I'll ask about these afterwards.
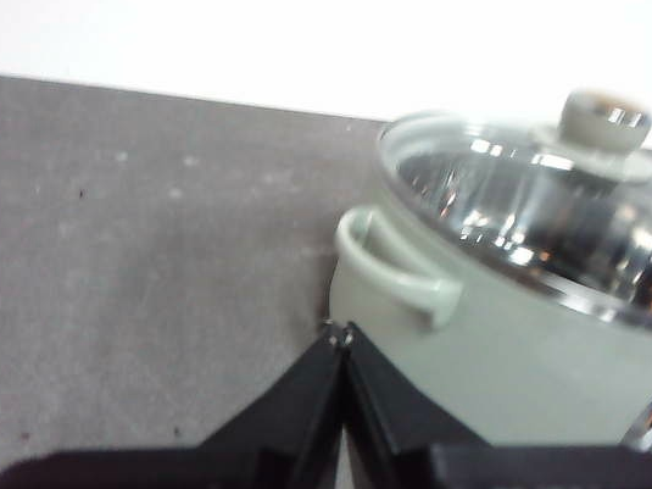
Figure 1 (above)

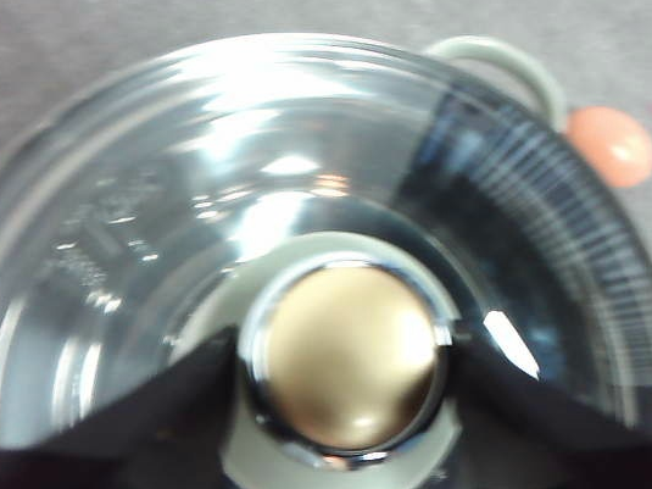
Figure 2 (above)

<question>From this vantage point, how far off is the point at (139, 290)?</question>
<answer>23cm</answer>
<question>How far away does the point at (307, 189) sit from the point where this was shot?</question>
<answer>24cm</answer>
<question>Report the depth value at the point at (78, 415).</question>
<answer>21cm</answer>
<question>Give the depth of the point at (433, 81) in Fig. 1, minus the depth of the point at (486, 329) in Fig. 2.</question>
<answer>55cm</answer>
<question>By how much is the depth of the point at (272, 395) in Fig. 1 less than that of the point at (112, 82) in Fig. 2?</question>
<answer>10cm</answer>
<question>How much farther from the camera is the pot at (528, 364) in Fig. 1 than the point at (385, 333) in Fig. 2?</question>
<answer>13cm</answer>
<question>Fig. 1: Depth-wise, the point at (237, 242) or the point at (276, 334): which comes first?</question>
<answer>The point at (276, 334)</answer>
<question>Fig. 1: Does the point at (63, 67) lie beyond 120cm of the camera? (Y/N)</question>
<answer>N</answer>
